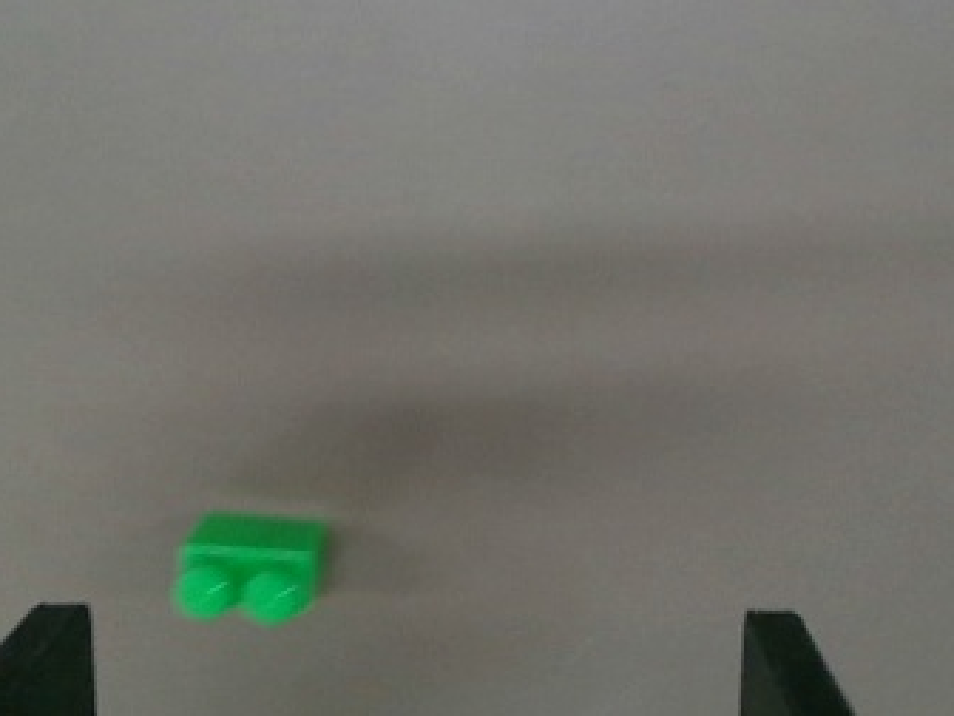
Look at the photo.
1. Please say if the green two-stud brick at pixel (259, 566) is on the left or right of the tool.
left
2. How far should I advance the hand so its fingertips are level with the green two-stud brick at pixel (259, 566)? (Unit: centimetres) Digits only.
35.1
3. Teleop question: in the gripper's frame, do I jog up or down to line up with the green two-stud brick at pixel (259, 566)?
down
